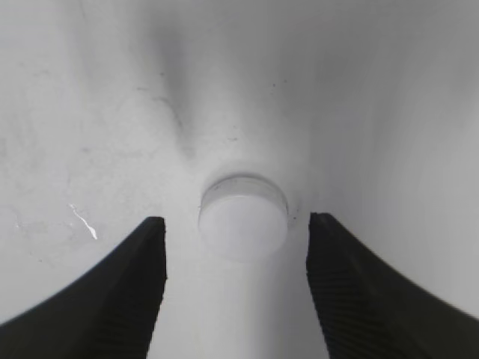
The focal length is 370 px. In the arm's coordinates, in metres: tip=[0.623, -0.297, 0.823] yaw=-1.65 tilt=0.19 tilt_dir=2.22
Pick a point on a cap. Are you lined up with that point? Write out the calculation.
Cap: pixel (243, 218)
Where the gripper would land: (248, 184)
Offset right in the picture ≈ -0.002 m
Offset up in the picture ≈ -0.015 m
Picture right, in the arm's axes = (cos(yaw), sin(yaw)) = (cos(-1.65), sin(-1.65)) = (-0.079, -0.997)
Picture up, in the arm's axes = (-sin(yaw), cos(yaw)) = (0.997, -0.079)
Move = offset right × picture right + offset up × picture up = -0.002 × (-0.079, -0.997) + (-0.015) × (0.997, -0.079) = (-0.015, 0.003) m
New position = tip + move = (0.623, -0.297) + (-0.015, 0.003) = (0.608, -0.294) m
Distance to move = √((-0.015)² + 0.003²) = 0.015 m
Lined up (within 0.02 m)? 0.015 < 0.02, so yes
